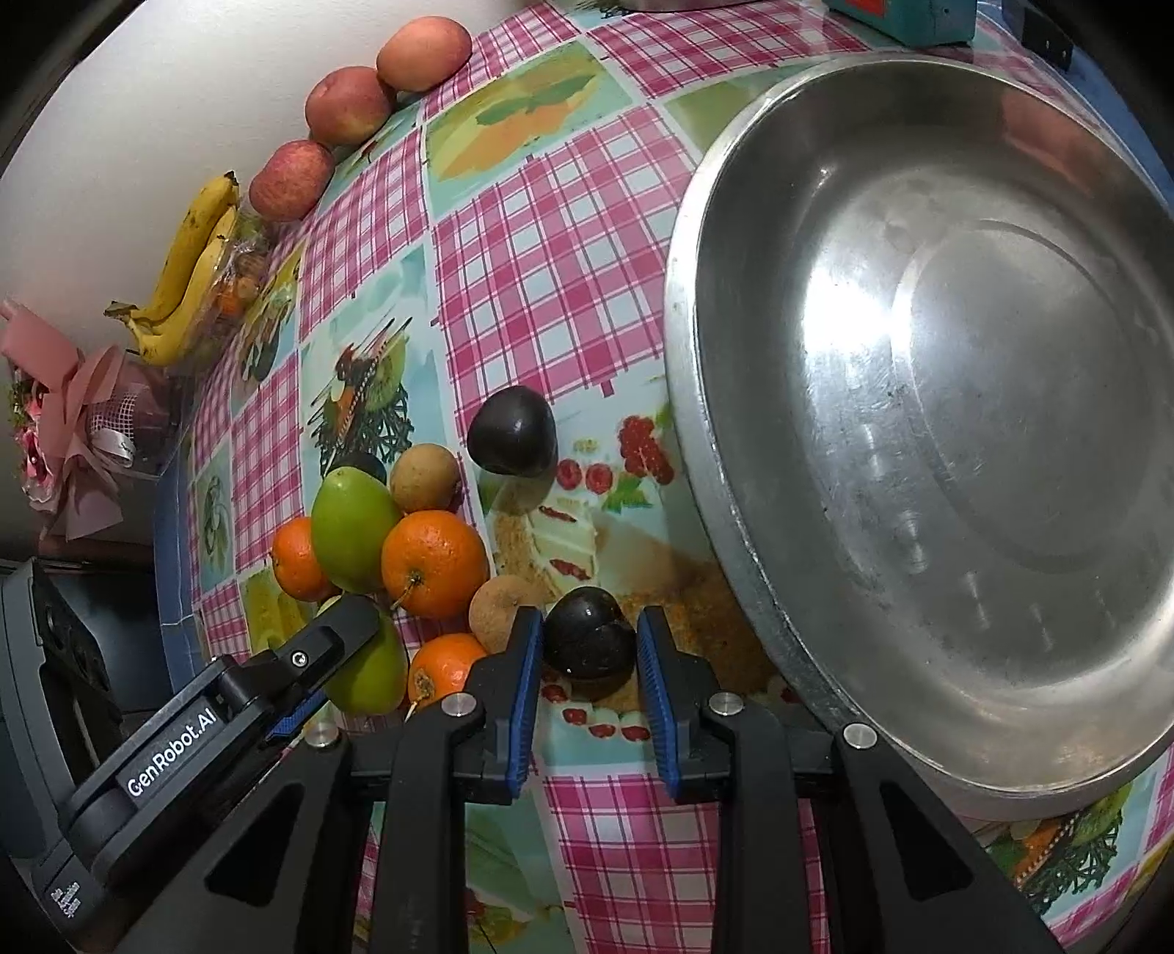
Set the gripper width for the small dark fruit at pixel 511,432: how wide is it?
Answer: Best guess: 2.7 cm.
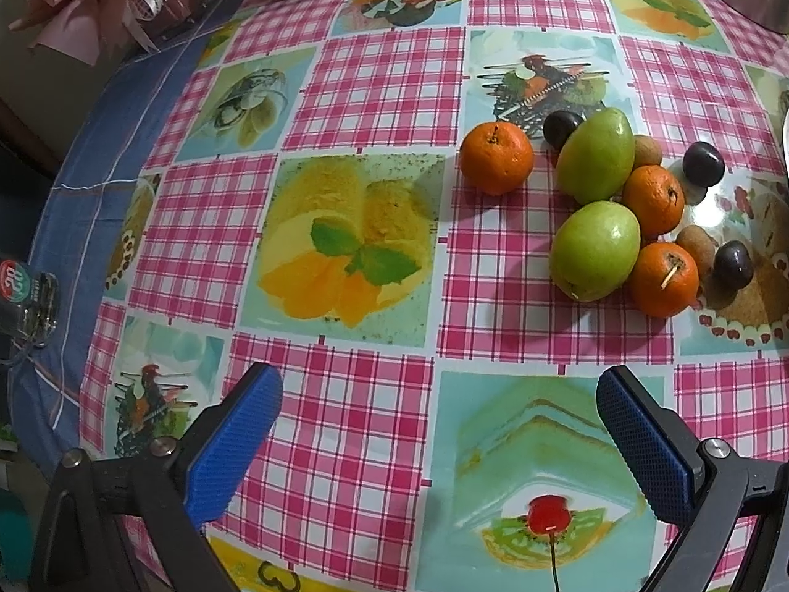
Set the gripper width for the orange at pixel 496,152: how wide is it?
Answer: Best guess: 3.9 cm.
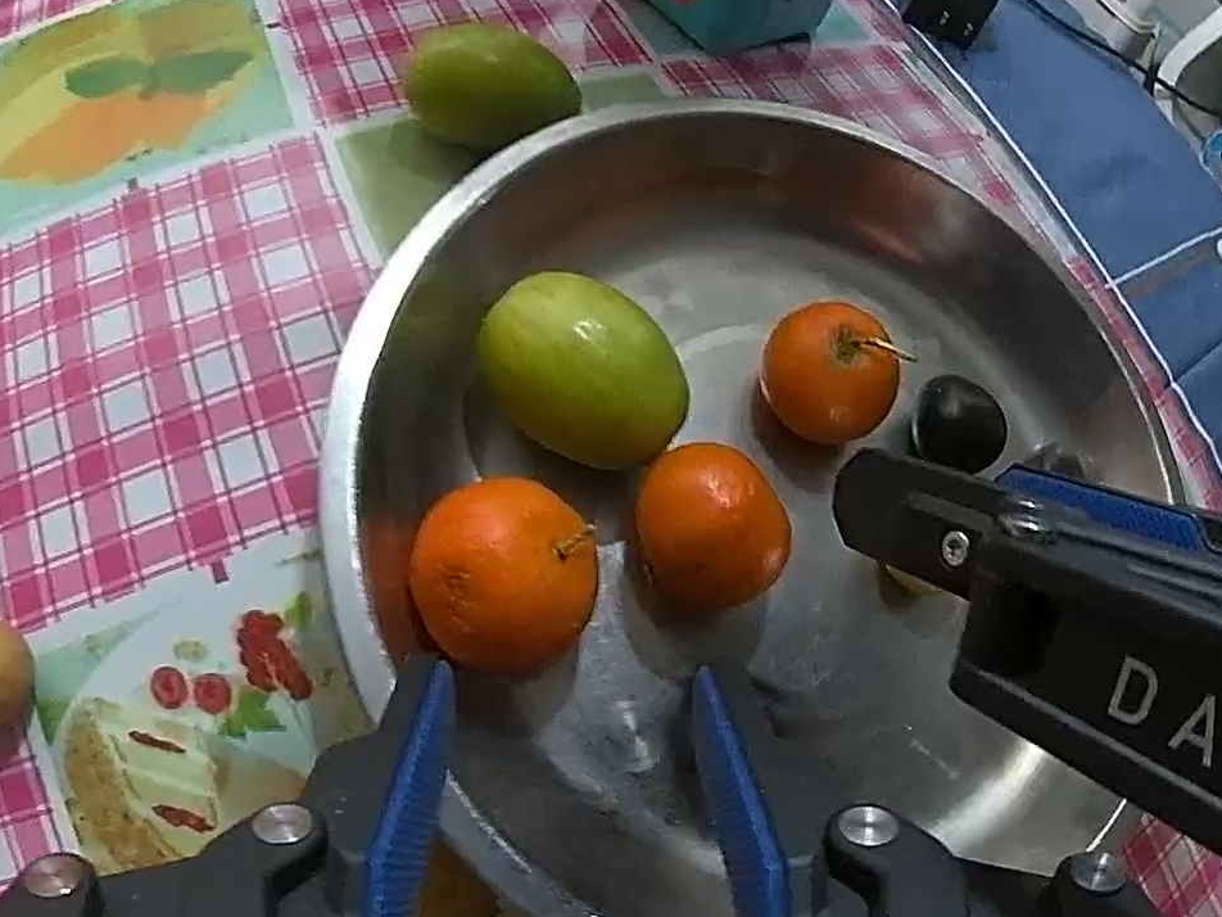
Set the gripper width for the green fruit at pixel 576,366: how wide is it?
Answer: Best guess: 4.9 cm.
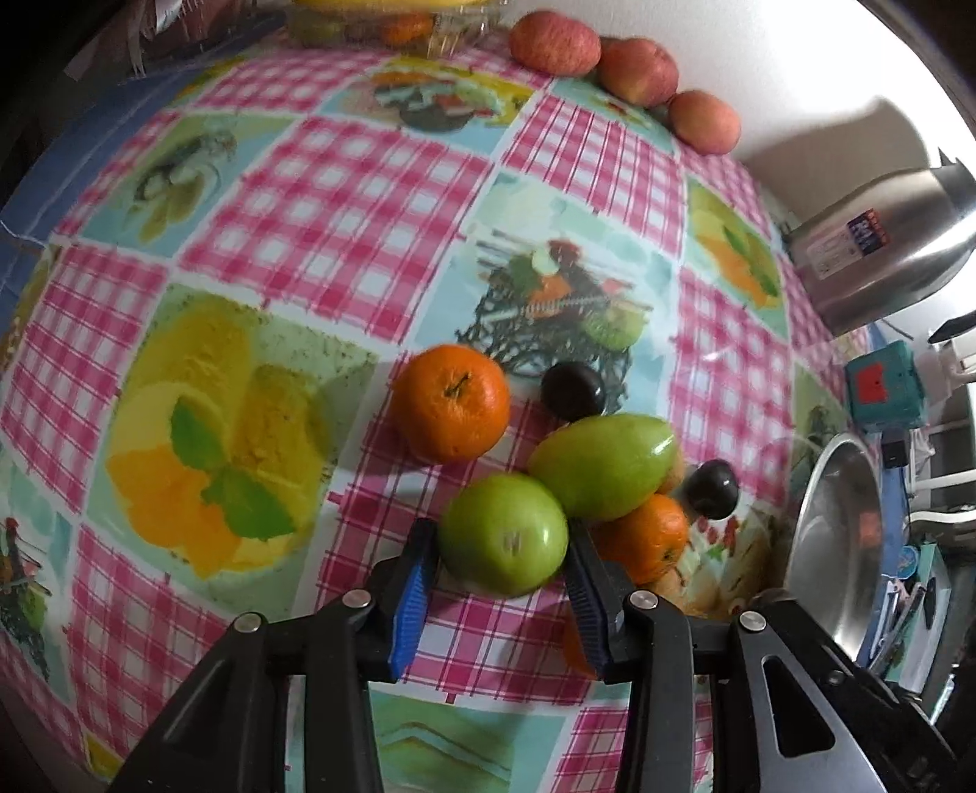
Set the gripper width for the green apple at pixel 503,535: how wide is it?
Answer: Best guess: 3.7 cm.
